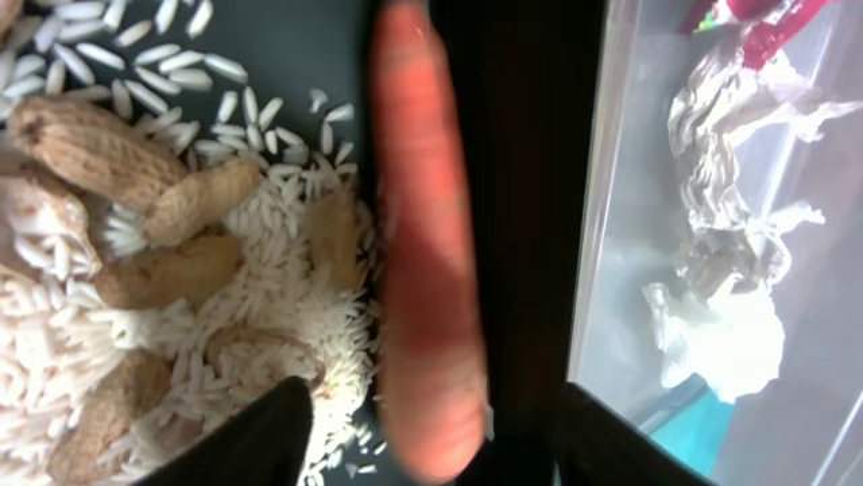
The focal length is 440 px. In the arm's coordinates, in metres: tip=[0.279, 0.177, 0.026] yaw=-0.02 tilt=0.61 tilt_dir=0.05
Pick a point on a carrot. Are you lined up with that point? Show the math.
Carrot: at (433, 375)
Going straight down, the gripper lands at: (360, 325)
Error right in the picture ≈ 0.011 m
Error up in the picture ≈ -0.009 m
Picture right, in the arm's axes = (cos(yaw), sin(yaw)) = (cos(-0.02), sin(-0.02)) = (1.000, -0.020)
Picture up, in the arm's axes = (-sin(yaw), cos(yaw)) = (0.020, 1.000)
Move = error right * picture right + error up * picture up = 0.011 * (1.000, -0.020) + (-0.009) * (0.020, 1.000) = (0.011, -0.009) m
Goal = tip + move = (0.279, 0.177) + (0.011, -0.009) = (0.290, 0.168) m
Length of the move = sqrt(0.011^2 + (-0.009)^2) = 0.014 m
Lined up (within 0.02 m)? 0.014 < 0.02, so yes
